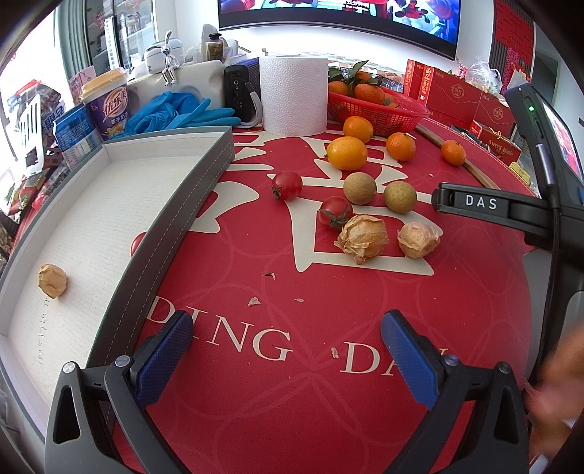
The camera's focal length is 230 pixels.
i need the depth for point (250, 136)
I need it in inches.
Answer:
Approximately 9.7 inches.
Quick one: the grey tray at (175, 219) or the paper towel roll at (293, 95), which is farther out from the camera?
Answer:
I think the paper towel roll.
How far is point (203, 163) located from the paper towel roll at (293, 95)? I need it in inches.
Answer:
Close to 5.2 inches.
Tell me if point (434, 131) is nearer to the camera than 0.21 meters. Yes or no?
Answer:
no
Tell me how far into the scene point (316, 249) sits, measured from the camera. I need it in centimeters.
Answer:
It's roughly 14.3 centimeters from the lens.
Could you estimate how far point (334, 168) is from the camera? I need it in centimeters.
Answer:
Looks like 20.1 centimeters.
